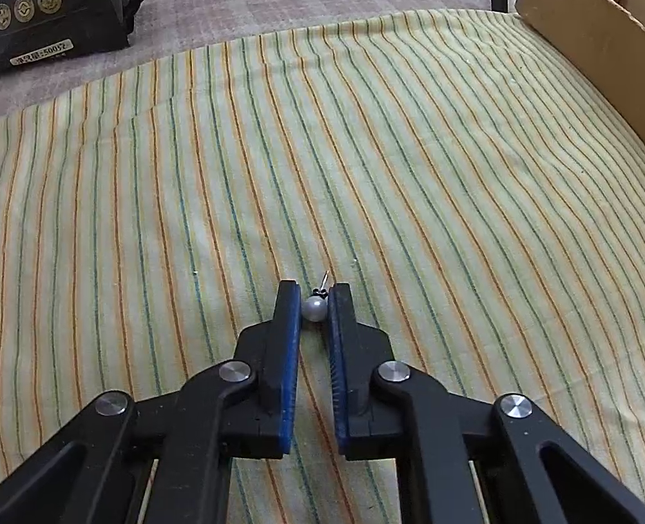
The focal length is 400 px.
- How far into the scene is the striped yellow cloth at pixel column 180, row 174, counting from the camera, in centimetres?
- Approximately 14.7 centimetres
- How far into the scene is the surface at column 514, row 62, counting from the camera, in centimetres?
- Approximately 20.0 centimetres
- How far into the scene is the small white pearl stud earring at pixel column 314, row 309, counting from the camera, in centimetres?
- Approximately 12.3 centimetres
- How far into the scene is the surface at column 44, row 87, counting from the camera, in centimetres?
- Approximately 17.2 centimetres
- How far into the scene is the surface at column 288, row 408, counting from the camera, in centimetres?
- Approximately 7.8 centimetres
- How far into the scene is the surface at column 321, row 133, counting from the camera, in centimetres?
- Approximately 16.2 centimetres
